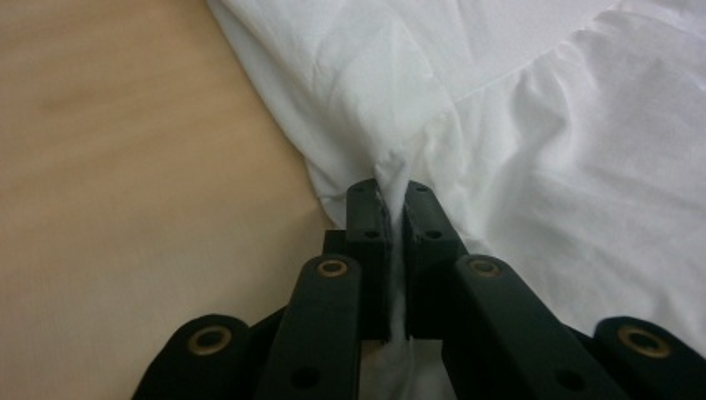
Measured from the camera, the closer of pixel (124, 25) and the garment located at (533, 150) is the garment located at (533, 150).
In the real scene, the garment located at (533, 150) and pixel (508, 184) are separated by 0.019m, point to point.
The image puts pixel (448, 59) at a depth of 0.140m.
In this photo, of pixel (164, 62) and pixel (437, 260), the more distant one is pixel (164, 62).
The distance between the lens and pixel (616, 242) is 0.109m.
